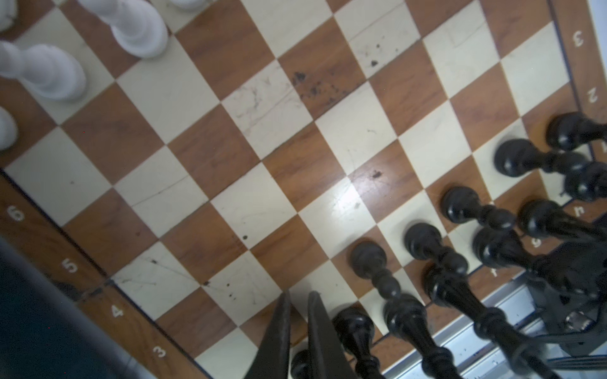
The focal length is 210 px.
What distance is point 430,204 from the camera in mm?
96

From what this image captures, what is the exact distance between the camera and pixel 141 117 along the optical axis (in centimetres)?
7.8

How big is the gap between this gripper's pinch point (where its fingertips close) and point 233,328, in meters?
0.032

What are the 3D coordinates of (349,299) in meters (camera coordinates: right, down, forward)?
(0.023, 0.051, 0.101)

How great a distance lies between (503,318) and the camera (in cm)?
7.7

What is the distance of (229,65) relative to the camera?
0.254 ft

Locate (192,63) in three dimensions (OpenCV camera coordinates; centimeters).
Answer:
(-3.9, -4.0, 7.6)

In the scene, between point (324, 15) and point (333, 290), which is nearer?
point (324, 15)

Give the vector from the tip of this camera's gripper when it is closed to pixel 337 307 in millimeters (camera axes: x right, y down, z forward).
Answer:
(18, 4, 7)

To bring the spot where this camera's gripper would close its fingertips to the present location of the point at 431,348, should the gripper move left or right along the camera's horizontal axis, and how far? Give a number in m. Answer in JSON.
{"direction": "right", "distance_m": 0.052}

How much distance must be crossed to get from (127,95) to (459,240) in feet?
0.493

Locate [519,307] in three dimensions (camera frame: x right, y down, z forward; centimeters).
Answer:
(14.1, 7.5, 13.7)

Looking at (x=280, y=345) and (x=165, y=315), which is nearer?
(x=280, y=345)

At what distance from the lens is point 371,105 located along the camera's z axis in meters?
0.085

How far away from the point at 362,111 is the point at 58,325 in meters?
0.161

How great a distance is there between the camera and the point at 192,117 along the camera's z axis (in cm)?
7.9

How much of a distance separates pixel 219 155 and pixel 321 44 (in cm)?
5.5

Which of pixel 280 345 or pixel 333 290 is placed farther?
pixel 333 290

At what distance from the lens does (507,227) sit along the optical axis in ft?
0.247

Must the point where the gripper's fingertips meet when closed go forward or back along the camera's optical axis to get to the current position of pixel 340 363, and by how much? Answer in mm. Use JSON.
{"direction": "back", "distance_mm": 35}

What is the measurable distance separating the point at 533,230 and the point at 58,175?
199 millimetres

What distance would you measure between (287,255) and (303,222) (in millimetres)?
16

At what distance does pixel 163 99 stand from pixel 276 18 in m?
0.049

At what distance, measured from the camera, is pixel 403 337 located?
0.314 ft

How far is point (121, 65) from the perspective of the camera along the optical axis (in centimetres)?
7.4
